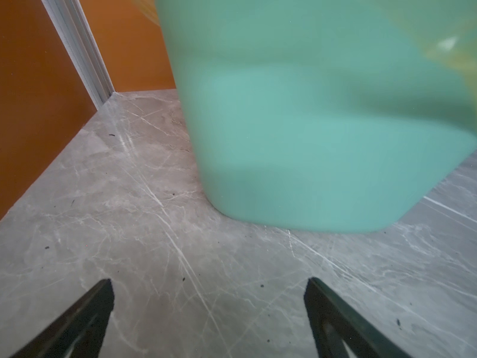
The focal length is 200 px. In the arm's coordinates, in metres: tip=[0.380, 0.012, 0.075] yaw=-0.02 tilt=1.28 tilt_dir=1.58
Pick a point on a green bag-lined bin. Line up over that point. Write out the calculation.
Green bag-lined bin: at (317, 124)
Spot straight below the gripper: (216, 327)
Error right in the picture ≈ 0.058 m
Error up in the picture ≈ 0.054 m
Picture right, in the arm's axes = (cos(yaw), sin(yaw)) = (cos(-0.02), sin(-0.02)) = (1.000, -0.020)
Picture up, in the arm's axes = (-sin(yaw), cos(yaw)) = (0.020, 1.000)
Move = error right · picture right + error up · picture up = 0.058 · (1.000, -0.020) + 0.054 · (0.020, 1.000) = (0.059, 0.053) m
Target = tip + move = (0.380, 0.012) + (0.059, 0.053) = (0.439, 0.065) m
Length of the move = √(0.059² + 0.053²) = 0.079 m
Lined up before moving (within 0.02 m)? 0.079 ≥ 0.02, so no
